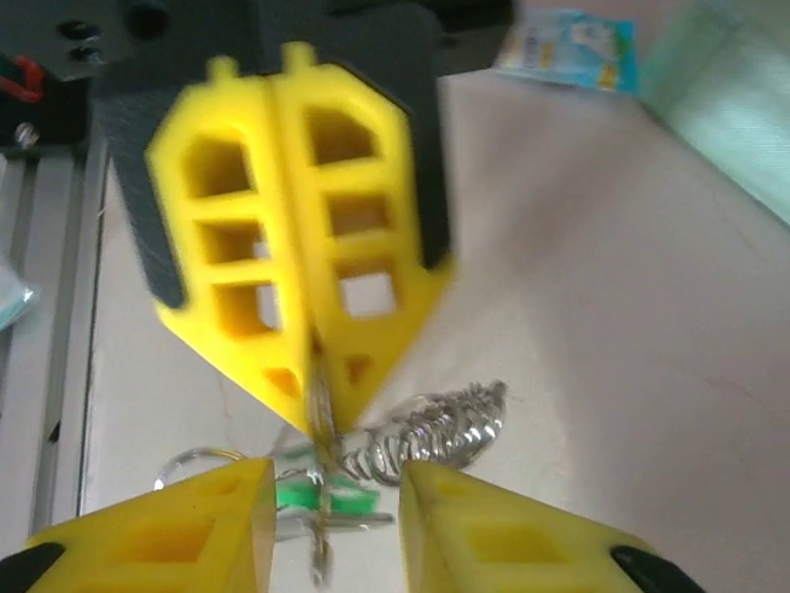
Going 30cm along the direction the fingers point: short of the small blue-white packet at (573,47) still? Return a boolean.
Answer: true
Left or right: where is the small blue-white packet at (573,47) relative to the jaws?
Answer: right
